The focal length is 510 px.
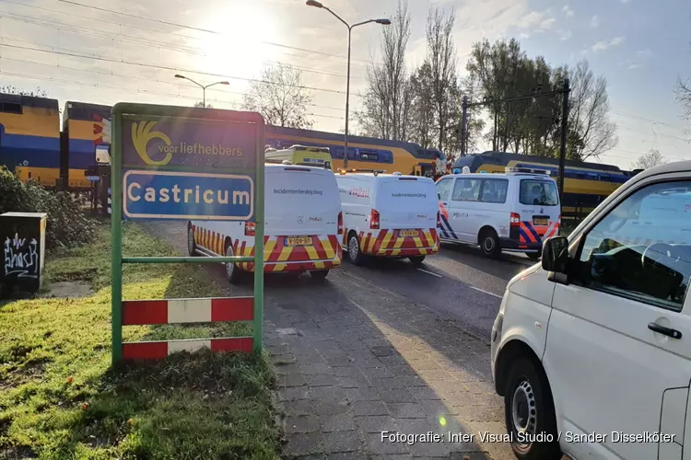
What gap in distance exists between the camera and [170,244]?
13.1 meters

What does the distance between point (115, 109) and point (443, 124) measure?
4266cm

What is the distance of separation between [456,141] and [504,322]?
145 ft

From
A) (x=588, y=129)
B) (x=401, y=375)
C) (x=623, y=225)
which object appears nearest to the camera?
(x=623, y=225)

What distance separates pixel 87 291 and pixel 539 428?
6.96 m

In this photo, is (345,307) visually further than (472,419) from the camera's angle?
Yes

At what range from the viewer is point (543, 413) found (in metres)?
3.05

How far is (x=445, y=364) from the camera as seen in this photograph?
516 cm

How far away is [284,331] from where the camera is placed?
20.0 ft

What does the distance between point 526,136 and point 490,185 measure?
36.9m

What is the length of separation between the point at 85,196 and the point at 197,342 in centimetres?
2036

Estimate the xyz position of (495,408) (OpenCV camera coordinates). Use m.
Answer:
(1.24, 1.47, 4.19)

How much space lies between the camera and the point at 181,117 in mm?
4652

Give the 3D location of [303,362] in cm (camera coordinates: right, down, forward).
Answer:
(-42, 132, 506)

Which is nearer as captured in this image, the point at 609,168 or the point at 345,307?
the point at 345,307

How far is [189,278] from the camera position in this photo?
856 centimetres

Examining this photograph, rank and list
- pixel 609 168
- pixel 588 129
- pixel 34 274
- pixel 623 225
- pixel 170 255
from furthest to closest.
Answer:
pixel 588 129 → pixel 609 168 → pixel 170 255 → pixel 34 274 → pixel 623 225

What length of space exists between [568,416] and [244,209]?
3255mm

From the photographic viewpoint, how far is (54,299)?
705cm

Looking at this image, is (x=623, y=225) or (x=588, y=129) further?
(x=588, y=129)

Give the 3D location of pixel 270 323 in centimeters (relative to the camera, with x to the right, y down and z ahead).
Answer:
(-95, 118, 643)

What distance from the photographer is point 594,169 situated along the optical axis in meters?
36.8

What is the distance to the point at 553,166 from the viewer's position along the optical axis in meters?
34.2
